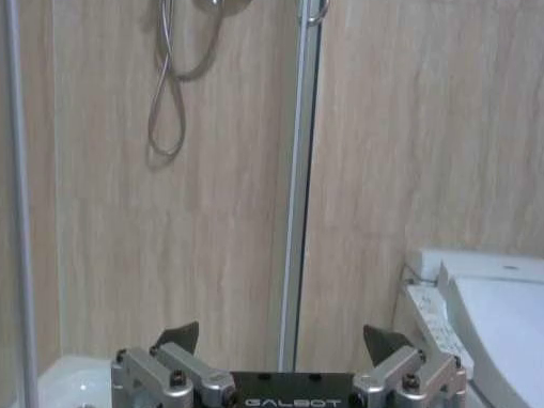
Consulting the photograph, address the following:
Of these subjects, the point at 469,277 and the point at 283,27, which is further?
the point at 283,27

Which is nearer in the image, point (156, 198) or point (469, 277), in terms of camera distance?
point (469, 277)

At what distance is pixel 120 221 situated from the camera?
119.9cm

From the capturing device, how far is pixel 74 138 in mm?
1170

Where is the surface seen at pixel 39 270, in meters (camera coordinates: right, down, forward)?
(-0.760, 0.164, 1.119)

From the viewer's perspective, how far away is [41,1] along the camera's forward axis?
108.0 cm

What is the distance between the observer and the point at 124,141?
117.8 centimetres

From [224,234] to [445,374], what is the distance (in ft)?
3.583

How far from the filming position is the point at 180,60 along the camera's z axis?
1164mm

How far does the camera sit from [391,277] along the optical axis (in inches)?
48.97

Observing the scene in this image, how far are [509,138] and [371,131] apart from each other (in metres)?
0.473

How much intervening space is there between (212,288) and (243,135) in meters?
0.418

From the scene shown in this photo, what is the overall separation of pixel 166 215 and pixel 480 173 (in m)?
1.090

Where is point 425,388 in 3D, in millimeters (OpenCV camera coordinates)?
(62, 56, 140)

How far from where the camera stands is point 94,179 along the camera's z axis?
1184 mm

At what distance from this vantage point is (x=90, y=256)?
1.206 m

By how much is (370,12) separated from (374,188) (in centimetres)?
43.5

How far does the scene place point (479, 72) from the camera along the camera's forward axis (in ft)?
3.904

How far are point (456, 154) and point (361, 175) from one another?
1.080ft

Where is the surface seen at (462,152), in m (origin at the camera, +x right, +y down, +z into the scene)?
(0.653, -0.133, 1.213)
